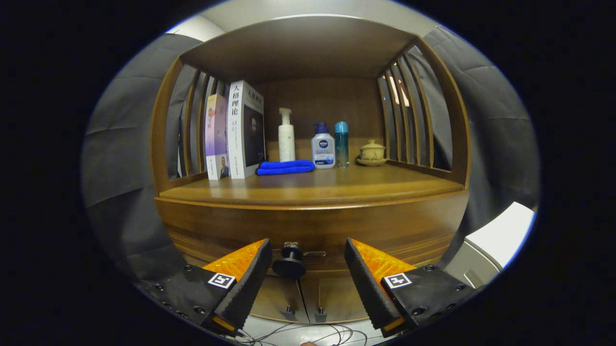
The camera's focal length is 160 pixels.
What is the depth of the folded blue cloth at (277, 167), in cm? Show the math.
Real size: about 13.6 cm
Edges: (257, 169), (315, 166)
Apparent size = sqrt((315 - 257)^2 + (169 - 166)^2) = 58 px
Depth = focal length * real size / apparent size = 160 * 13.6 / 58 = 37.5 cm
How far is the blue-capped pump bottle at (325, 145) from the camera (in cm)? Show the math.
Real size: about 6.1 cm
Edges: (311, 146), (335, 145)
Apparent size = sqrt((335 - 311)^2 + (146 - 145)^2) = 24 px
Depth = focal length * real size / apparent size = 160 * 6.1 / 24 = 40.7 cm
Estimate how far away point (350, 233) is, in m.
0.175
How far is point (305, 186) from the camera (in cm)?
23.6
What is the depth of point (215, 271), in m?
0.073
